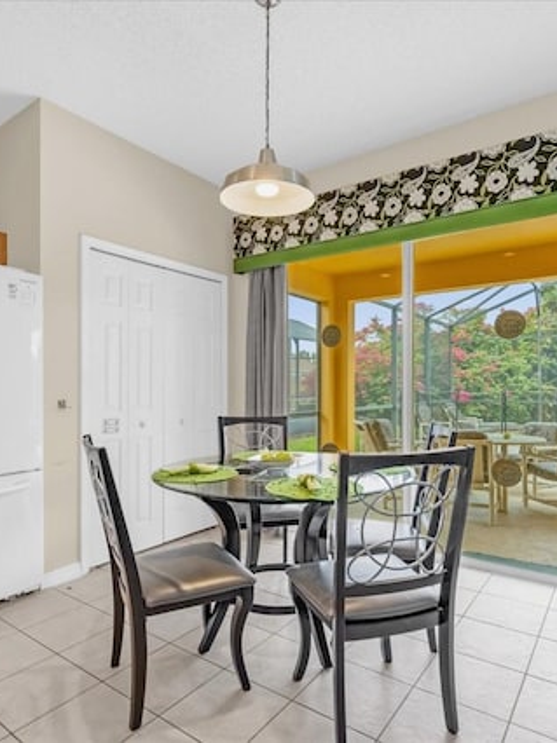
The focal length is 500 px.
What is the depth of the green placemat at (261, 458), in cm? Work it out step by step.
Opposite edges: (231, 457), (293, 457)
True size ~ 33.8 cm
Size in pixels = 293 - 231 = 62 px
Distance = focal length * true size / size in pixels = 500 * 33.8 / 62 = 272.6 cm
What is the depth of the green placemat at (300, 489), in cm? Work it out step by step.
Opposite edges: (265, 487), (336, 488)
True size ~ 27.9 cm
Size in pixels = sqrt((336 - 265)**2 + (488 - 487)**2) = 71 px
Distance = focal length * true size / size in pixels = 500 * 27.9 / 71 = 196.5 cm
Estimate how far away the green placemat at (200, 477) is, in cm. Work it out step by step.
Opposite edges: (152, 478), (238, 474)
True size ~ 38.5 cm
Size in pixels = sqrt((238 - 152)**2 + (478 - 474)**2) = 86 px
Distance = focal length * true size / size in pixels = 500 * 38.5 / 86 = 223.8 cm
